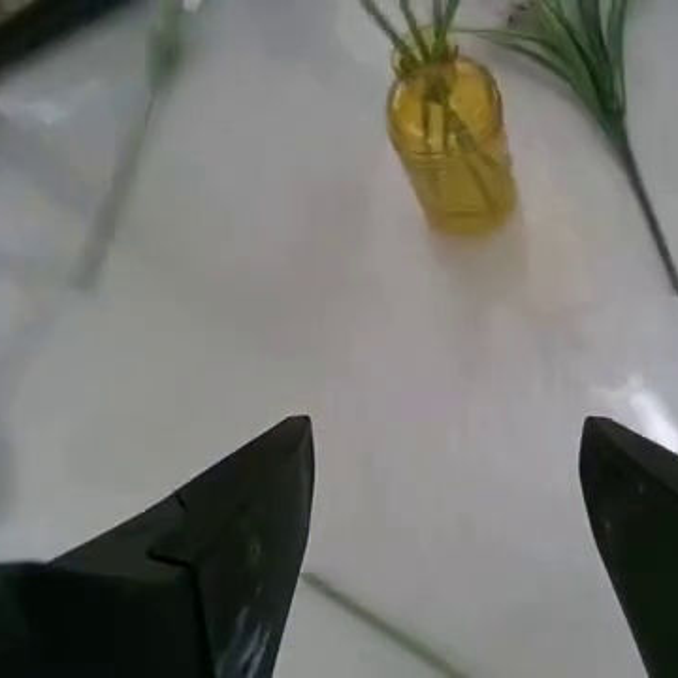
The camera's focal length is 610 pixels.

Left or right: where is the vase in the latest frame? Right
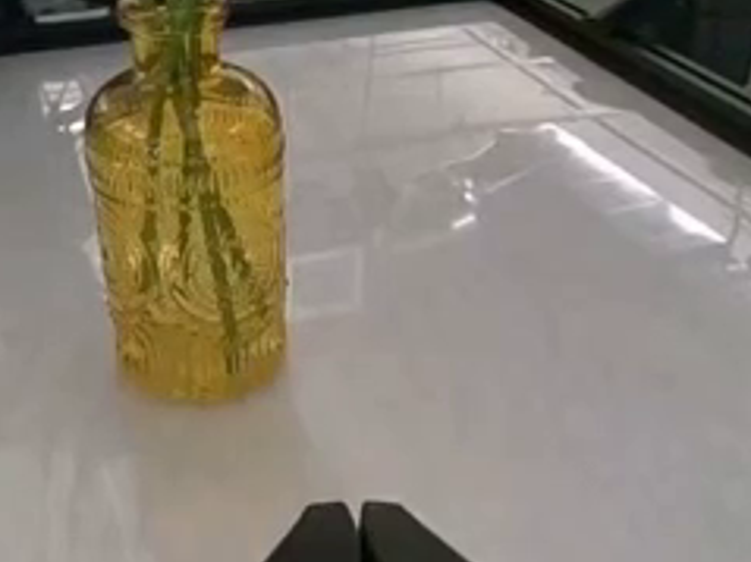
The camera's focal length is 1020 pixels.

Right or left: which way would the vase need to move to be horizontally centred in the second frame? Right
